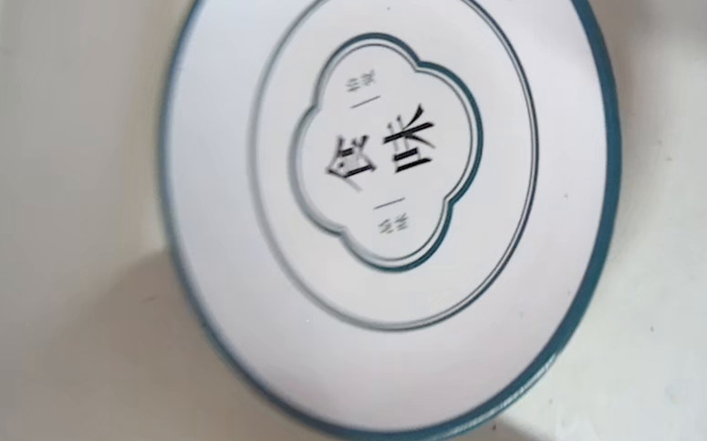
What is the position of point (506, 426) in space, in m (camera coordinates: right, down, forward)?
(0.054, 0.066, 0.209)

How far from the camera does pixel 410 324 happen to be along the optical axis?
0.220 meters

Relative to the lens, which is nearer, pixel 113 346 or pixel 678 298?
pixel 678 298

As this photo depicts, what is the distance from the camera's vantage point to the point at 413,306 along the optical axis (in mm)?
220

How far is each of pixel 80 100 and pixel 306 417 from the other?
13.5 centimetres

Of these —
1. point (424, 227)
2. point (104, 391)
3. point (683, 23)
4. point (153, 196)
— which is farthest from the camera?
point (153, 196)

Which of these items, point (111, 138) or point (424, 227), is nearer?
point (424, 227)

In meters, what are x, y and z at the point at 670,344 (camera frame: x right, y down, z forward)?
(0.096, 0.035, 0.174)

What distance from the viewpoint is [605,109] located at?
0.166 metres

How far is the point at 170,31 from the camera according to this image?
0.851 ft

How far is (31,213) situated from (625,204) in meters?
0.208

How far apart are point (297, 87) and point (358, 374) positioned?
100 millimetres

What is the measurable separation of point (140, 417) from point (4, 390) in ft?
0.147

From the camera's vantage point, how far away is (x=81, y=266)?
0.882ft

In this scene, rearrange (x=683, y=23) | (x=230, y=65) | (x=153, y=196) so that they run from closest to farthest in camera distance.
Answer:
(x=683, y=23), (x=230, y=65), (x=153, y=196)

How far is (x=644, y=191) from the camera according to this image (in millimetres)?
172

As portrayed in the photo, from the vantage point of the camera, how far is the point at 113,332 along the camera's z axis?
27.6 cm

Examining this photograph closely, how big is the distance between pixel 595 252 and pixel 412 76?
0.084 m

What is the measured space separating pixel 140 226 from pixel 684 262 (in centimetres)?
22.0

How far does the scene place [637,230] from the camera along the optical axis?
17.5 cm

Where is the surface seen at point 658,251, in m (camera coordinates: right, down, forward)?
(0.092, 0.009, 0.172)

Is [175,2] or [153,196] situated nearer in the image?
[175,2]

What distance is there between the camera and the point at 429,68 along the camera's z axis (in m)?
0.206
